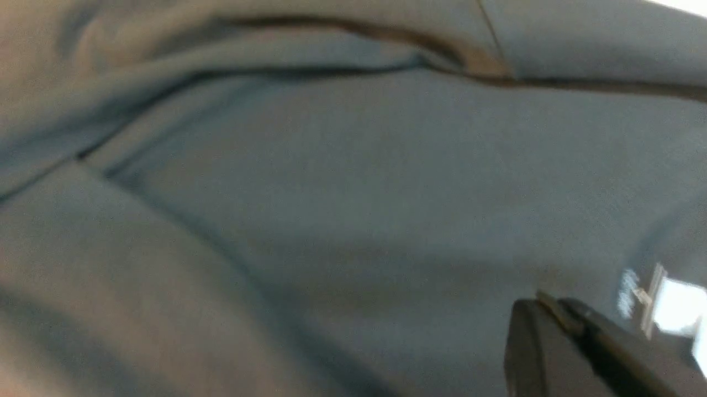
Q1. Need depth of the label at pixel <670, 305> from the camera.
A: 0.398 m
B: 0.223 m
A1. B

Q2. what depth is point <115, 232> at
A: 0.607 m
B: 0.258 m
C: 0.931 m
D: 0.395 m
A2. B

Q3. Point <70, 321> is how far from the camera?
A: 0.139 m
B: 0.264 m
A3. B

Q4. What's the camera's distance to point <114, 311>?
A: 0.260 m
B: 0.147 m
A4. A

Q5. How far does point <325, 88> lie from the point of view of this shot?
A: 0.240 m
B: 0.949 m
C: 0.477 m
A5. A

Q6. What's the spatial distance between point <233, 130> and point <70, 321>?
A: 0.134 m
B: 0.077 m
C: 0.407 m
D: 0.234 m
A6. A

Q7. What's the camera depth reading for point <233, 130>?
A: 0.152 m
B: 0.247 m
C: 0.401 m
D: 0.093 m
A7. B

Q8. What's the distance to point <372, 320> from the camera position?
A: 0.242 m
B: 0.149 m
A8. A

